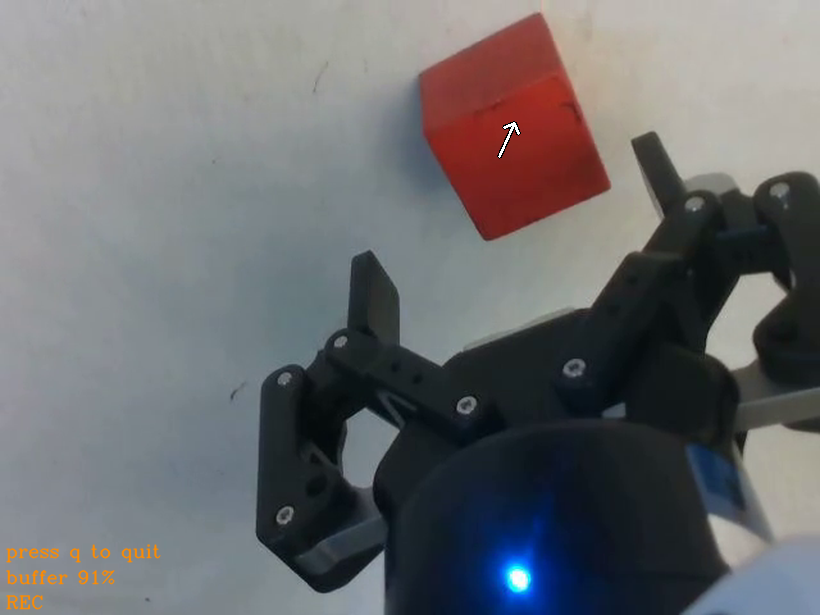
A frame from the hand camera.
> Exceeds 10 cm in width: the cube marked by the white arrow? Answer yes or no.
no
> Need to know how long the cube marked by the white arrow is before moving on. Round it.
about 7 cm
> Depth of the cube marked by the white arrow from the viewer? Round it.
about 25 cm
